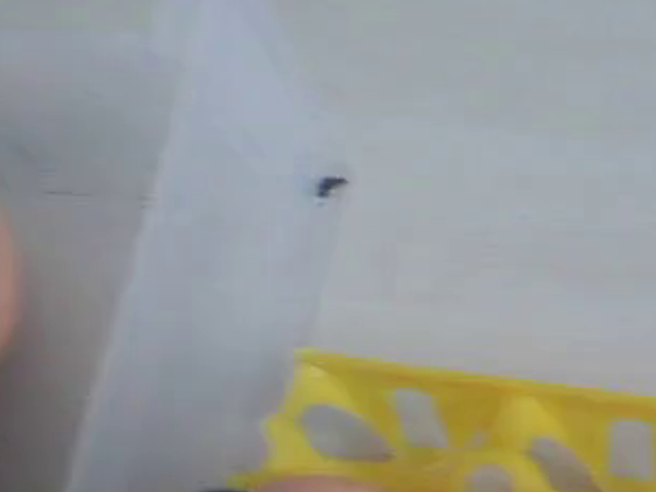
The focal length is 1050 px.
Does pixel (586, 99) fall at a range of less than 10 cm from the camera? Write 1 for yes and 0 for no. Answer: 0
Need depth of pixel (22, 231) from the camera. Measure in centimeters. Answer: about 29.9 cm
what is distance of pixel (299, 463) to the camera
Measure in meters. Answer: about 0.213 m
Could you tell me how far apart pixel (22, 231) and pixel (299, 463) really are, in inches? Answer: about 4.9 in
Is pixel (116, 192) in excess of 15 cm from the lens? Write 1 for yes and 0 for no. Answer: 1
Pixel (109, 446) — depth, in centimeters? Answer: about 25.7 cm
